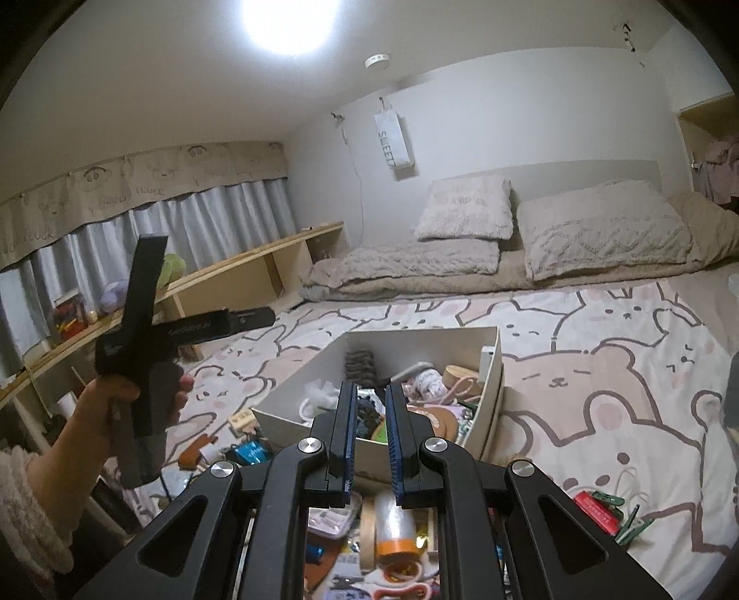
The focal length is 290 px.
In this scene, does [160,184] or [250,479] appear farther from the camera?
[160,184]

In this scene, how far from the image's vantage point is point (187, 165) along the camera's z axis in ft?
3.28

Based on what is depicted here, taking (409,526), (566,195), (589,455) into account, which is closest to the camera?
(409,526)

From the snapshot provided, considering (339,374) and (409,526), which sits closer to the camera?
(409,526)

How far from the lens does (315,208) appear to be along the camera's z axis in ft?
5.29

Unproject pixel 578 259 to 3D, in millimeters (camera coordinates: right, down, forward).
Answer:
(639, -182, 703)

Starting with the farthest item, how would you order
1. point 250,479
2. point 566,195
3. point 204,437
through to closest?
1. point 566,195
2. point 204,437
3. point 250,479

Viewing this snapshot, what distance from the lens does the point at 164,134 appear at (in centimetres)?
77.1

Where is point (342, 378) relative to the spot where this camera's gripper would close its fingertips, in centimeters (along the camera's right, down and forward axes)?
(-6.1, 8.6, 43.4)

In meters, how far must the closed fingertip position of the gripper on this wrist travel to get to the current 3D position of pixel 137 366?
0.18

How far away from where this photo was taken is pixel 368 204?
1.45 metres

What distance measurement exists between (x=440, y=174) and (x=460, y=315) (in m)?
0.81

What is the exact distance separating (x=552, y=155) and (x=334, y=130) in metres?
1.12

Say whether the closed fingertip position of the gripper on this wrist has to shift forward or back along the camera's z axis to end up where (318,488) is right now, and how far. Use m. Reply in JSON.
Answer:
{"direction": "back", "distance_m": 0.064}

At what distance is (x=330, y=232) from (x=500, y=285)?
106.8cm

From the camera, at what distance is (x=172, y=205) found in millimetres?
982

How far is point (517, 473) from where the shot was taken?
0.06 meters

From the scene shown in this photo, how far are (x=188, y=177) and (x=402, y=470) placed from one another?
147.2cm

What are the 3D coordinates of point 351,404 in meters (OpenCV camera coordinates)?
(-0.008, 0.032, 0.102)

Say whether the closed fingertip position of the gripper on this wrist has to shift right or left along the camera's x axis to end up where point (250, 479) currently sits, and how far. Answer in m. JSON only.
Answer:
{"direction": "left", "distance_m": 0.036}

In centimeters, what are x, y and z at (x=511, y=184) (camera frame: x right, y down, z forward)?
(61.7, -59.4, 106.1)

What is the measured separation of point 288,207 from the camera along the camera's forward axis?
161.6 cm

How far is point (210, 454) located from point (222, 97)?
3.932ft

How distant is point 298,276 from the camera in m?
1.40

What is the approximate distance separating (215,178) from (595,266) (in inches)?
64.91

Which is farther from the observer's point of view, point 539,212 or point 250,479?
point 539,212

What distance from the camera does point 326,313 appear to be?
1.07 m
